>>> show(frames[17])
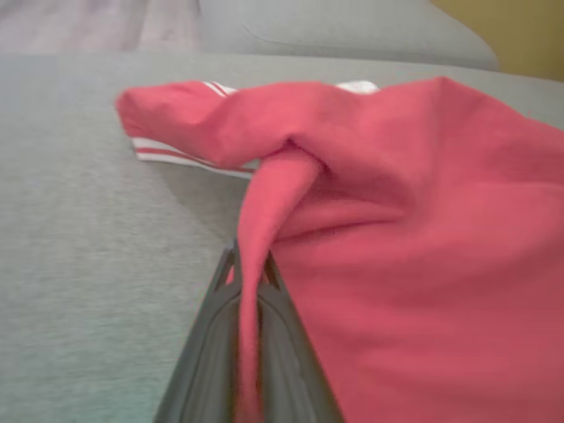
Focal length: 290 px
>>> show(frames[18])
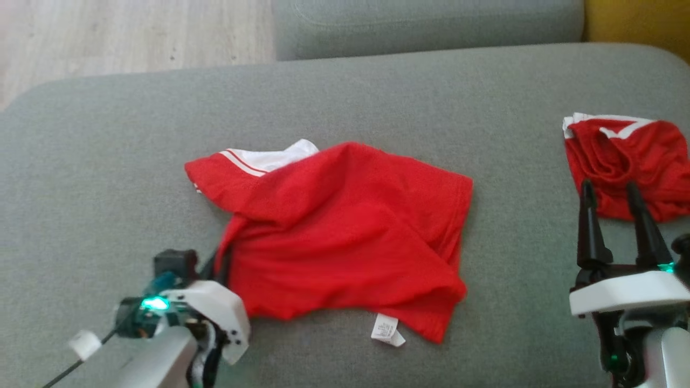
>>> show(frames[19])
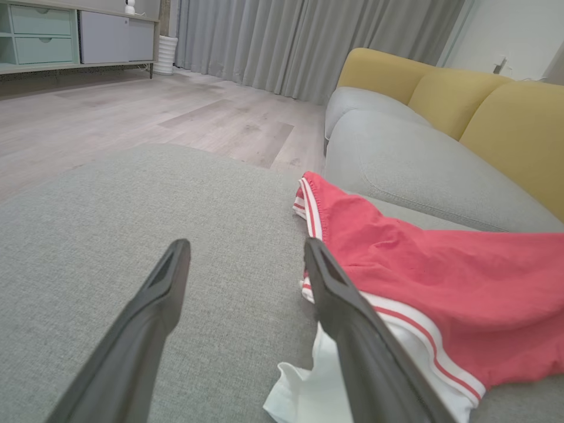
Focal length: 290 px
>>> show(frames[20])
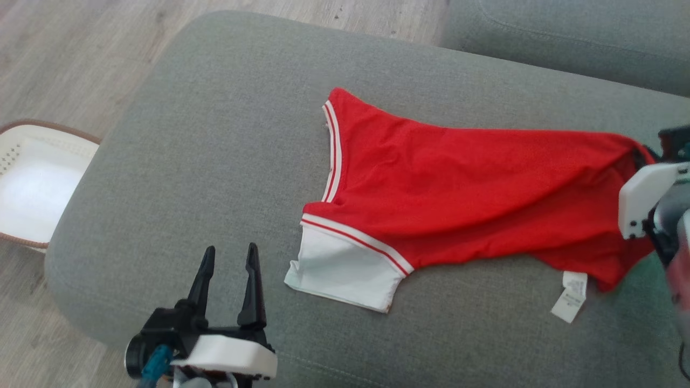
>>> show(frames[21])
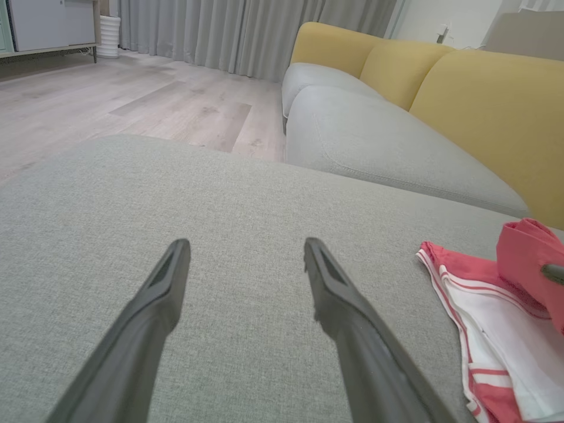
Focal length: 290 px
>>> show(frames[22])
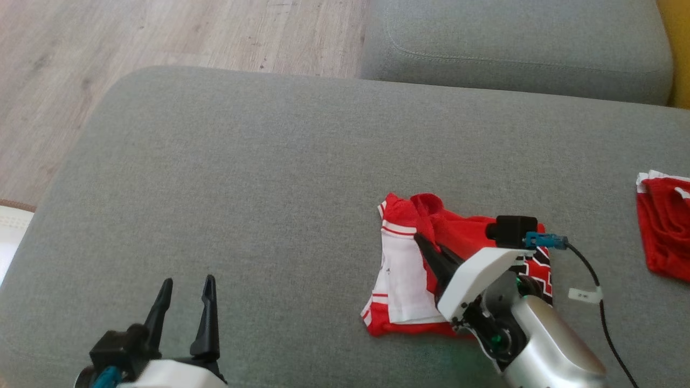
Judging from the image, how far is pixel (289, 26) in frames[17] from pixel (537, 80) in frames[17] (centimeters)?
approx. 37.7 centimeters
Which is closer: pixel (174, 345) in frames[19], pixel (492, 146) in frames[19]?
pixel (174, 345) in frames[19]
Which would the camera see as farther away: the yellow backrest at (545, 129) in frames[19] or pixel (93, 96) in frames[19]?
pixel (93, 96) in frames[19]
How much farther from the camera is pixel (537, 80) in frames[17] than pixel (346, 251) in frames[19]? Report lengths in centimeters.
14.5 centimeters
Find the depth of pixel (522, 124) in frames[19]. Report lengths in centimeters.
approx. 114.5 centimeters
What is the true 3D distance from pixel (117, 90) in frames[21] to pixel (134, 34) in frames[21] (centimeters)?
approx. 202.8 centimeters
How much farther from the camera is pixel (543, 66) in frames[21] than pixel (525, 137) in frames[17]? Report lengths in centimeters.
72.6 centimeters
